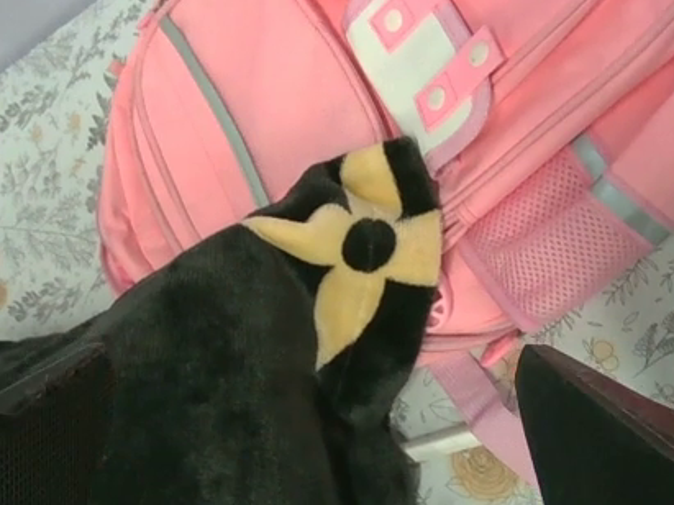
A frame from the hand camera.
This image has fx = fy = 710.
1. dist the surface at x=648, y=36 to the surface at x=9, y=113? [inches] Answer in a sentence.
The distance from the surface at x=648, y=36 to the surface at x=9, y=113 is 24.4 inches.
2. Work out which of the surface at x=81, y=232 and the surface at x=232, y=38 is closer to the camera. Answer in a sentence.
Between the surface at x=81, y=232 and the surface at x=232, y=38, the one that comes first in depth is the surface at x=232, y=38.
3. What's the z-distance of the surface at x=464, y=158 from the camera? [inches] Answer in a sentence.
Looking through the camera, the surface at x=464, y=158 is about 14.7 inches away.
